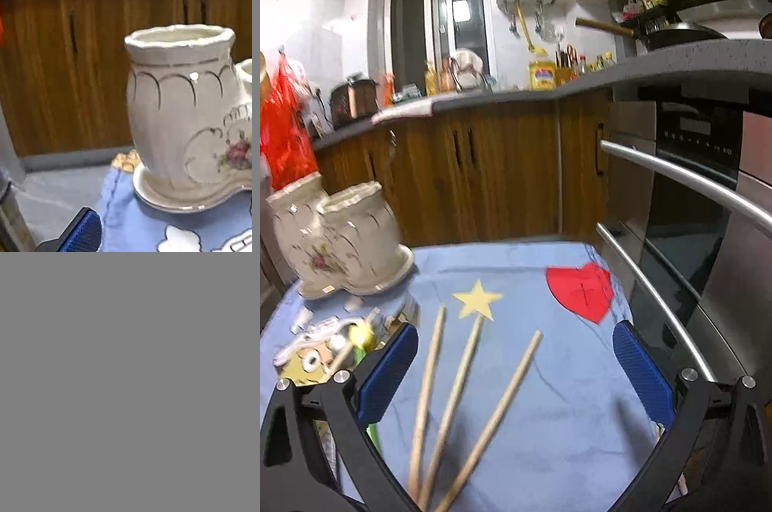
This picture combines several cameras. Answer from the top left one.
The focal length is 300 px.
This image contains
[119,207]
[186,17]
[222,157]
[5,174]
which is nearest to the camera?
[222,157]

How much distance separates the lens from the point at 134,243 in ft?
0.764

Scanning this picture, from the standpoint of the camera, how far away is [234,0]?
935 mm

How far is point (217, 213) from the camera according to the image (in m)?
0.249

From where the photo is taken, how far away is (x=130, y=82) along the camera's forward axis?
225 millimetres

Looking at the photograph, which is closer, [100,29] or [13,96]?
[100,29]

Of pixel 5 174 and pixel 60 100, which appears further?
pixel 60 100

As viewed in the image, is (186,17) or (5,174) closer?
(5,174)

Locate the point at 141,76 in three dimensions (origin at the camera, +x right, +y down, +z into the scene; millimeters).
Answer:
(10, -35, 211)

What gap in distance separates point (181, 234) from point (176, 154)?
0.073 m

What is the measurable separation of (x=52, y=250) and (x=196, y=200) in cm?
17.4

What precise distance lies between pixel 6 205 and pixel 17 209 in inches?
2.39

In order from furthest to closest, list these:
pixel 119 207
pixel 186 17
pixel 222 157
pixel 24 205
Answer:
pixel 24 205, pixel 186 17, pixel 119 207, pixel 222 157

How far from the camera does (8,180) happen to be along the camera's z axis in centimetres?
75.1

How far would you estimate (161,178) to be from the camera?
243 mm

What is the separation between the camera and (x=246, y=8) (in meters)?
0.941

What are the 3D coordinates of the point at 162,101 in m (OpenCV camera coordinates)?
(0.025, -0.017, 0.202)

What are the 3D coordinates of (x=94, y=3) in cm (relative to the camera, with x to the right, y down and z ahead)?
(-13.4, -42.0, 97.9)

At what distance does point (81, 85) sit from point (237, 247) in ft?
3.198

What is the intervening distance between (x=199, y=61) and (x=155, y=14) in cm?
86.6

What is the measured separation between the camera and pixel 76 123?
3.920 ft

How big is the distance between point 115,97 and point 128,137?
17.8 cm

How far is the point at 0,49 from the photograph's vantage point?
107.0 centimetres
